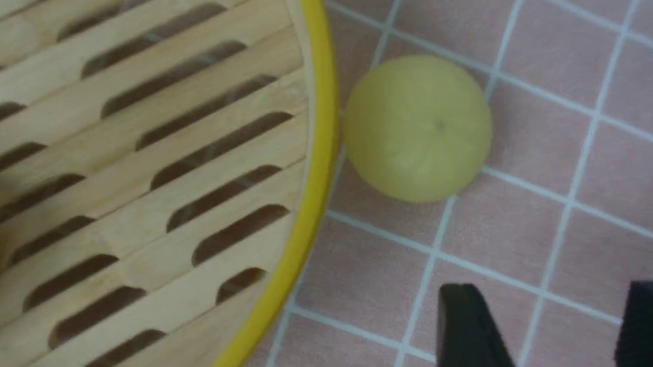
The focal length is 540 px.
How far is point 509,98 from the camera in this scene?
243 millimetres

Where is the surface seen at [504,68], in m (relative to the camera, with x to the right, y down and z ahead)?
(0.080, -0.052, 0.244)

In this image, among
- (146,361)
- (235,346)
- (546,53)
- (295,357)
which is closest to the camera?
(235,346)

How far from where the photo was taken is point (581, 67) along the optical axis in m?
0.248

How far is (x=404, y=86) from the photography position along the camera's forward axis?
7.84 inches

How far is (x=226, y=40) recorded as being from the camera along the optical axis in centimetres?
19.5

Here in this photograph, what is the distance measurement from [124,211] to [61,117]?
0.129ft

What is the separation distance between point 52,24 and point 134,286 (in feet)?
0.312

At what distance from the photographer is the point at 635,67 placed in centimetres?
25.1

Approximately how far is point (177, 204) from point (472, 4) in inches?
6.20

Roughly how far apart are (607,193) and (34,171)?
9.17 inches

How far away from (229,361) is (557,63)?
195 millimetres

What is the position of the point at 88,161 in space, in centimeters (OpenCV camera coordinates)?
(-8.1, -0.7, 18.7)

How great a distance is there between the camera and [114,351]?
181mm

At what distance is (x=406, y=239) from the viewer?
0.231m

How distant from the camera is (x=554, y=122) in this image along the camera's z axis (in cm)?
24.4

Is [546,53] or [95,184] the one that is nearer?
[95,184]

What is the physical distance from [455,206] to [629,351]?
125 millimetres

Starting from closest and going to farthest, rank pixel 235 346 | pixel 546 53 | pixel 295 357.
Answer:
pixel 235 346 < pixel 295 357 < pixel 546 53

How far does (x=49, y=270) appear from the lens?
7.12 inches

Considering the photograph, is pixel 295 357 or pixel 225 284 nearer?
pixel 225 284

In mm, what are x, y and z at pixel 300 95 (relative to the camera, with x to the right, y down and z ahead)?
(-9, -31, 190)

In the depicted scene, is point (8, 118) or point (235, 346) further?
point (8, 118)
